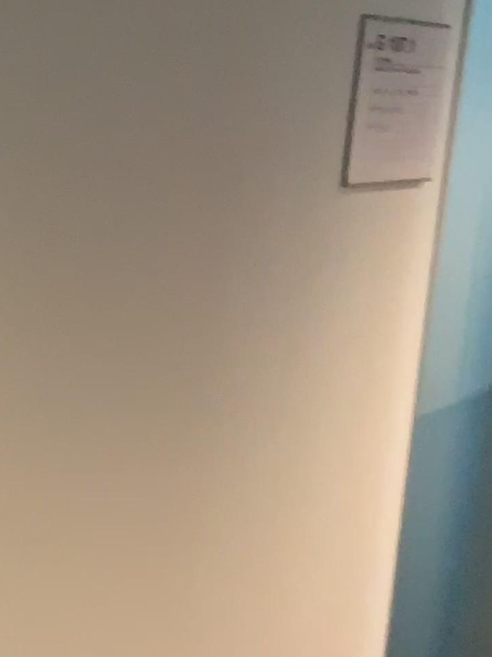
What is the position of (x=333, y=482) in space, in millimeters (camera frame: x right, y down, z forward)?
(122, 215, 1566)

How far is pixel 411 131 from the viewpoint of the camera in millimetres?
1489

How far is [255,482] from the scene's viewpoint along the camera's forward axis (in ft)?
4.61

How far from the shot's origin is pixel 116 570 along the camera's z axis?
4.04ft

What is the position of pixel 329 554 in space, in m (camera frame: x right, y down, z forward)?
(0.12, 0.32, 1.60)

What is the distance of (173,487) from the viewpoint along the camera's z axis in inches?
50.3

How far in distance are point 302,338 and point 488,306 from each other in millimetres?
737

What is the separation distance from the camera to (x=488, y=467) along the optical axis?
2.14 m

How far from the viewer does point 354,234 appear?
1.47 meters

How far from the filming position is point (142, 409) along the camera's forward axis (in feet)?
3.95

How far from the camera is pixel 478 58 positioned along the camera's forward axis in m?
1.91

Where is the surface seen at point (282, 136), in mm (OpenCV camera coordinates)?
(43, -228, 1300)

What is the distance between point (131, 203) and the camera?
1115 millimetres
